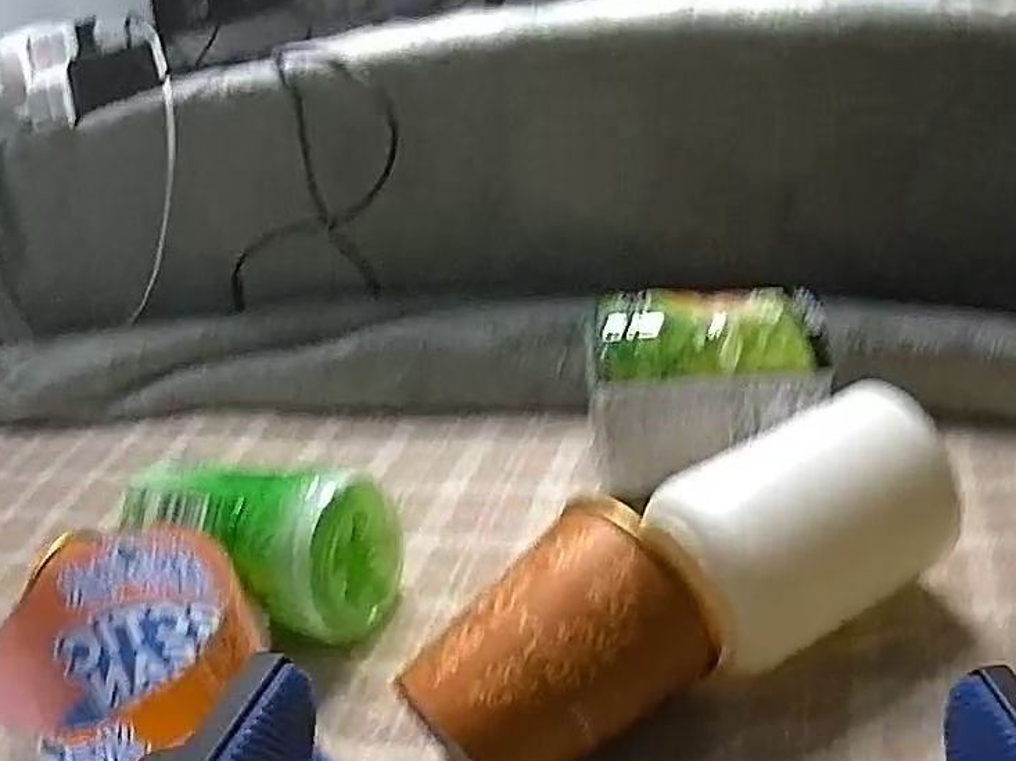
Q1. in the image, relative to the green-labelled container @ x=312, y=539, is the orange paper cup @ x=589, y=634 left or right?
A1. right

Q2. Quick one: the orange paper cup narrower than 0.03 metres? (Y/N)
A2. N

